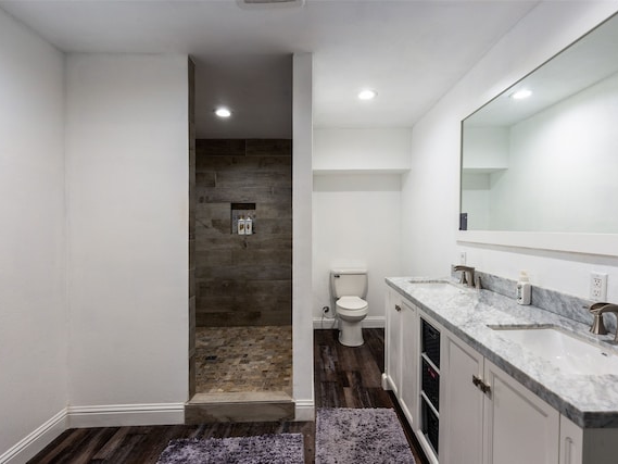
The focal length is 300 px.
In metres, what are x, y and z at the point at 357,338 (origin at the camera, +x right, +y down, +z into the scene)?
(0.54, 1.16, 3.24)

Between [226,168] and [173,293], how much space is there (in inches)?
88.6

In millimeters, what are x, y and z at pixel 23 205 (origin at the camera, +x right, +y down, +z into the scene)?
(-1582, -145, 1698)

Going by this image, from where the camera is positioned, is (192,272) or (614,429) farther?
(192,272)

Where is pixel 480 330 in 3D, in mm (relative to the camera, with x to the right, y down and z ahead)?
(694, 398, 1178)

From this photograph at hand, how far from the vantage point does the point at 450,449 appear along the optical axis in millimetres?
1311

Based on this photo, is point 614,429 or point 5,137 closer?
point 614,429

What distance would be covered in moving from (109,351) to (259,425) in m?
1.09

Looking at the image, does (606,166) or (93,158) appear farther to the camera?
(93,158)

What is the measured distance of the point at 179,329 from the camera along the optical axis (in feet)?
6.56

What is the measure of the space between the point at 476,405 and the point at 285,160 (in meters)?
3.35

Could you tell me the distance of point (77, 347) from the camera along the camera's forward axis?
198 centimetres

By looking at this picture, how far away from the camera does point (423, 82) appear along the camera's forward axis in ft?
7.63

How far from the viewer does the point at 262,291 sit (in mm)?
3908

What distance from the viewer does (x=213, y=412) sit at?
6.54 feet

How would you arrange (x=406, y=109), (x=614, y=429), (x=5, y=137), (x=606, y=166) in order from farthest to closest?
(x=406, y=109) > (x=5, y=137) > (x=606, y=166) > (x=614, y=429)

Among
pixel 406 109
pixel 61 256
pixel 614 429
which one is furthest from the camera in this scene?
pixel 406 109

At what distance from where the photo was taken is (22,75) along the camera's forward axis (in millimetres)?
1690

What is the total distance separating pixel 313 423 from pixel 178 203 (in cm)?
170

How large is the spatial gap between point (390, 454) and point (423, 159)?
8.32ft

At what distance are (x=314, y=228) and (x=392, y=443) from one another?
2.42 metres

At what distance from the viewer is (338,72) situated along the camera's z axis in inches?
86.6

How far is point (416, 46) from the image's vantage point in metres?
1.85
